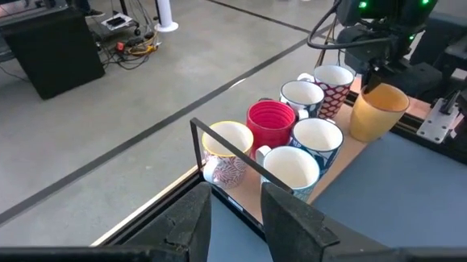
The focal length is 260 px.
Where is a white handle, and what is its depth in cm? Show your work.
Pixel: (213, 162)
Edges: (210, 158), (214, 184)
Size in the image = sqrt((214 - 210)^2 + (184 - 158)^2) = 26 px
Actual size ≈ 4.4 cm
Distance = focal length * actual size / size in the image = 260 * 4.4 / 26 = 44.0 cm
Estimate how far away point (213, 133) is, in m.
0.406
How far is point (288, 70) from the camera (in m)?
2.571
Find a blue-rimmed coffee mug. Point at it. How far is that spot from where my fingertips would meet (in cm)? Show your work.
Where the fingertips would meet: at (237, 193), depth ≈ 11.0 cm
Blue-rimmed coffee mug: at (317, 135), depth ≈ 43.9 cm
Forward = object depth - fingertip depth = 43.9 - 11.0 = 32.9 cm
Right of the fingertips ≈ 16.6 cm
Down from the fingertips ≈ -3.9 cm
Distance = sqrt(forward^2 + right^2 + down^2) = sqrt(32.9^2 + 16.6^2 + (-3.9)^2) = 37.1 cm
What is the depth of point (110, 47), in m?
2.876
